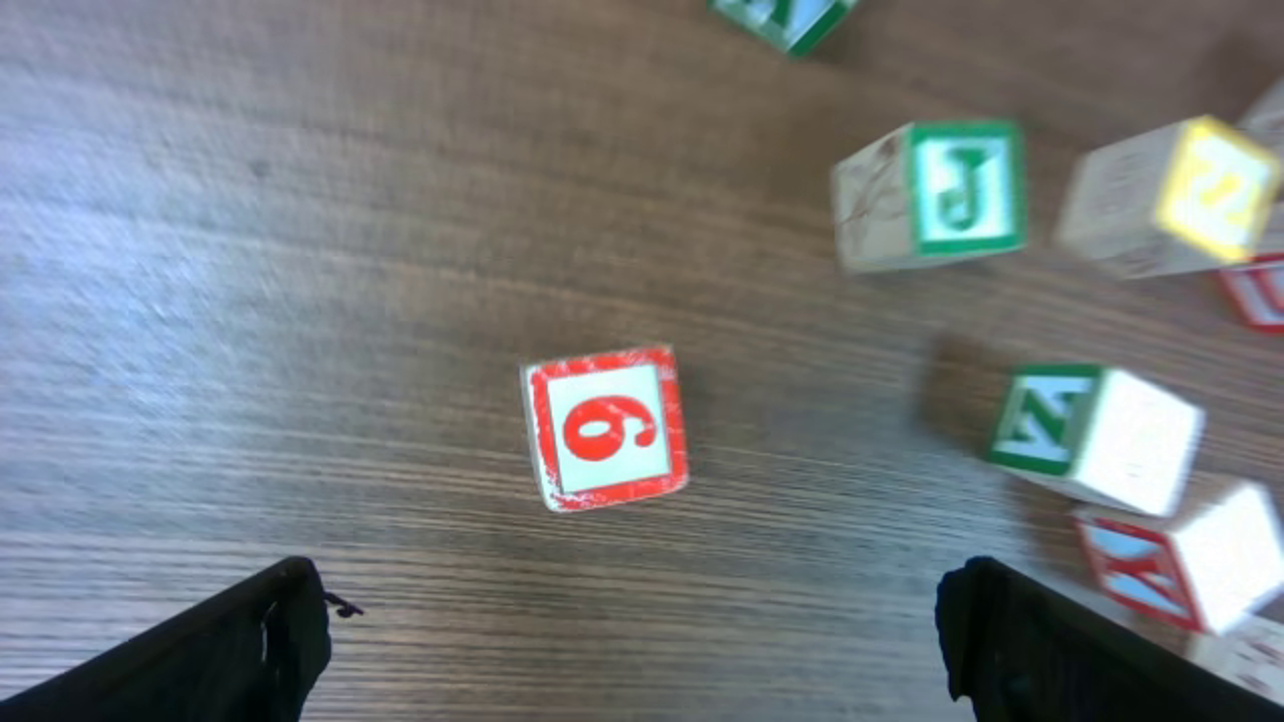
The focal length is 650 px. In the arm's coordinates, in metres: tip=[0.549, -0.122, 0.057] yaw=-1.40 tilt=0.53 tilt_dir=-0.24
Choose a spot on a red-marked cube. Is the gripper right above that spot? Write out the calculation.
Red-marked cube: pixel (604, 402)
Where the gripper would land: (575, 502)
Gap right in the picture ≈ 0.002 m
Gap up in the picture ≈ 0.027 m
Picture right, in the arm's axes = (cos(yaw), sin(yaw)) = (cos(-1.40), sin(-1.40)) = (0.170, -0.985)
Picture up, in the arm's axes = (-sin(yaw), cos(yaw)) = (0.985, 0.170)
Move = gap right · picture right + gap up · picture up = 0.002 · (0.170, -0.985) + 0.027 · (0.985, 0.170) = (0.027, 0.003) m
Goal = tip + move = (0.549, -0.122) + (0.027, 0.003) = (0.576, -0.119) m
Length of the move = √(0.027² + 0.003²) = 0.027 m
Lined up (within 0.02 m)? 0.027 ≥ 0.02, so no
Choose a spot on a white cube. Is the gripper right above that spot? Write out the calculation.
White cube: pixel (1188, 568)
Where the gripper would land: (575, 502)
Gap right in the picture ≈ 0.156 m
Gap up in the picture ≈ -0.017 m
Picture right, in the arm's axes = (cos(yaw), sin(yaw)) = (cos(-1.40), sin(-1.40)) = (0.170, -0.985)
Picture up, in the arm's axes = (-sin(yaw), cos(yaw)) = (0.985, 0.170)
Move = gap right · picture right + gap up · picture up = 0.156 · (0.170, -0.985) + (-0.017) · (0.985, 0.170) = (0.010, -0.157) m
Goal = tip + move = (0.549, -0.122) + (0.010, -0.157) = (0.559, -0.279) m
Length of the move = √(0.010² + (-0.157)²) = 0.157 m
Lined up (within 0.02 m)? 0.157 ≥ 0.02, so no
